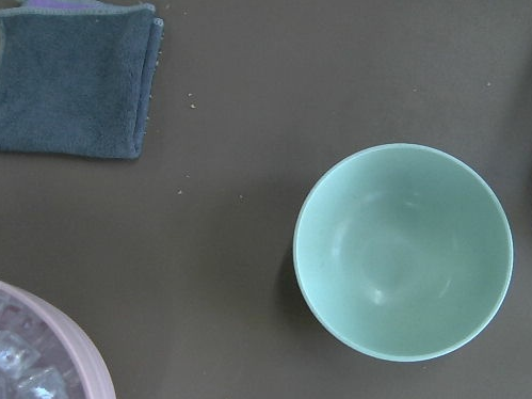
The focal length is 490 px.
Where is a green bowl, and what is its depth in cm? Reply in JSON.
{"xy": [404, 237], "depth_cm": 35.2}
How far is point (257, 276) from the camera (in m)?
0.36
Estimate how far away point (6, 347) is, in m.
0.30
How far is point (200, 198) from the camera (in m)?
0.37
